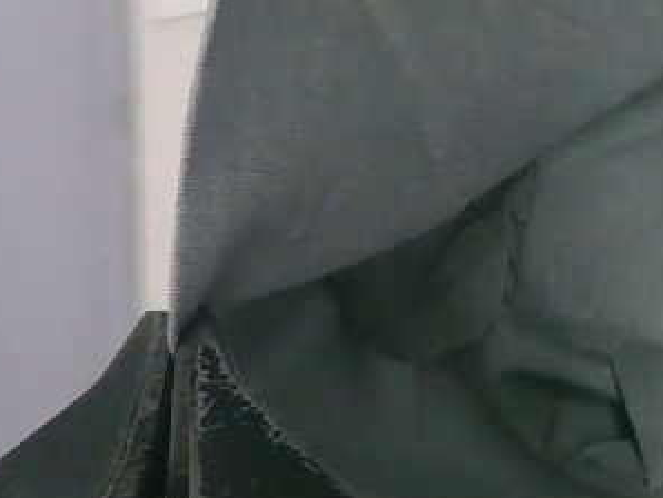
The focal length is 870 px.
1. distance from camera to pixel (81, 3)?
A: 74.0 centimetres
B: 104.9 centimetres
A
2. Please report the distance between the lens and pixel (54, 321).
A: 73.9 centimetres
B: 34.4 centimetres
A
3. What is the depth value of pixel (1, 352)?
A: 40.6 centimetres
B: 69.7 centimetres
B
